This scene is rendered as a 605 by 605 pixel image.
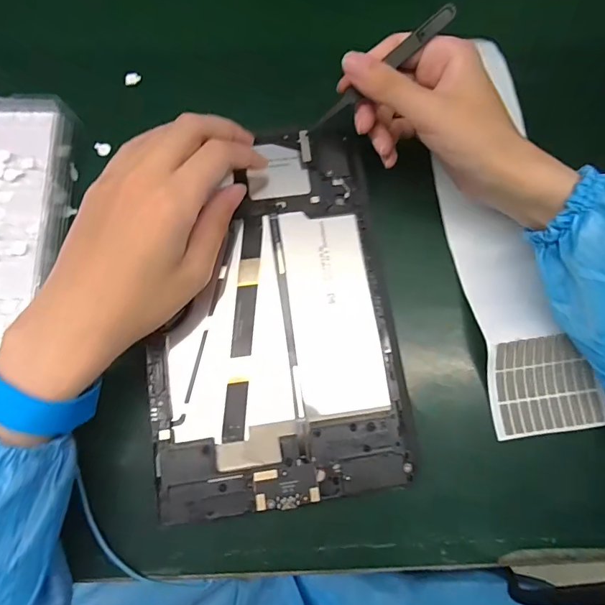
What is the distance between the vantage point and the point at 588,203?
24.8cm

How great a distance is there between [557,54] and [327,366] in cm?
52.6

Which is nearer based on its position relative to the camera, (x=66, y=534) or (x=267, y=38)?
(x=66, y=534)

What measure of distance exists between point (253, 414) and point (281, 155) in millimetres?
178

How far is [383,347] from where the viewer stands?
0.910 ft

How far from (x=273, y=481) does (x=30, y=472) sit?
12.5 cm

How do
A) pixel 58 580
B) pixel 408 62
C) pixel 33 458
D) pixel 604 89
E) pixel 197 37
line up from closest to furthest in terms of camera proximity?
pixel 33 458 → pixel 58 580 → pixel 408 62 → pixel 604 89 → pixel 197 37

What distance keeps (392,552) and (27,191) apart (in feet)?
1.102

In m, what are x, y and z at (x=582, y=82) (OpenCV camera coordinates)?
(0.336, -0.264, 0.515)

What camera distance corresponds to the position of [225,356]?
0.889 ft

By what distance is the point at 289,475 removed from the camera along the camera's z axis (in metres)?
0.256

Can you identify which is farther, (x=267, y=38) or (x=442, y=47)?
(x=267, y=38)

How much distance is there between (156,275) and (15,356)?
7.9 centimetres

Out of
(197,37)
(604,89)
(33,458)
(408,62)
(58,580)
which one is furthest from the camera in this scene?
(197,37)

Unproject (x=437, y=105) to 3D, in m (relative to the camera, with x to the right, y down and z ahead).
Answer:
(0.081, -0.118, 0.257)

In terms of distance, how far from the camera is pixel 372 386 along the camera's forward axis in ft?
0.894

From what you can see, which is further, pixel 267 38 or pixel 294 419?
pixel 267 38

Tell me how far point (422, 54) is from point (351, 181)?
0.291 feet

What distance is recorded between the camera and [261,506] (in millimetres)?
252

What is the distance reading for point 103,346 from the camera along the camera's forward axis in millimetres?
223

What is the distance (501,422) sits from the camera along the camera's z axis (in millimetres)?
293

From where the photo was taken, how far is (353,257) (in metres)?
0.291

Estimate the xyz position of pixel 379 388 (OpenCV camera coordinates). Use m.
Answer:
(0.048, 0.053, 0.272)
